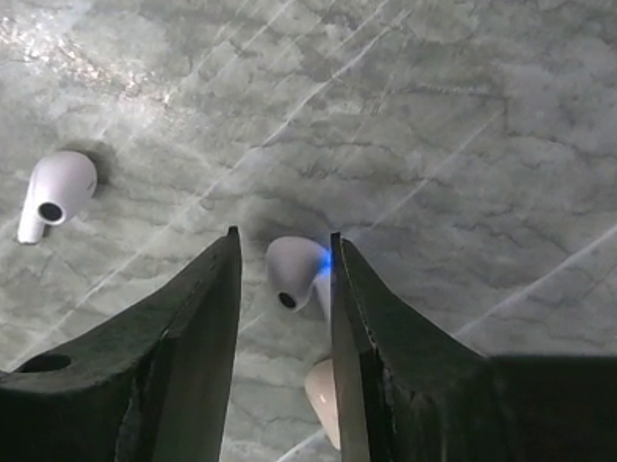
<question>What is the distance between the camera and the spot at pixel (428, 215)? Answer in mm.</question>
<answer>~155 mm.</answer>
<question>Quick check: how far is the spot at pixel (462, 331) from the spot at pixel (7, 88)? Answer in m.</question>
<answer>~0.133 m.</answer>
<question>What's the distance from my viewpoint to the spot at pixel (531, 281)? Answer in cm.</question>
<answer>~16.0 cm.</answer>
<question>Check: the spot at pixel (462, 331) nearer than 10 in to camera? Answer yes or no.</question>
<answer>Yes.</answer>
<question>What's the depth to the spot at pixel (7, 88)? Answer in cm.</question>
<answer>~14.9 cm.</answer>
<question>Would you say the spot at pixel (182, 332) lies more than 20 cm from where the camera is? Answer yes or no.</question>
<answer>No.</answer>
